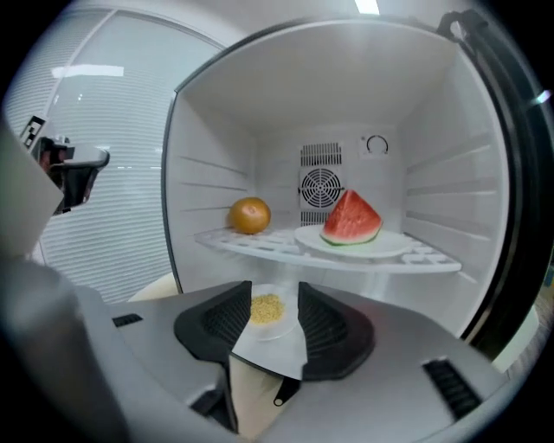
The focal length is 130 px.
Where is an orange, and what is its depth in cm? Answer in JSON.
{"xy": [250, 215], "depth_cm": 20.0}
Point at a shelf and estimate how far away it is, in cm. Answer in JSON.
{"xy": [252, 244], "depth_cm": 17.1}
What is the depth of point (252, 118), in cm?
22.2
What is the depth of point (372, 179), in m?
0.226
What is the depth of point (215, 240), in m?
0.181
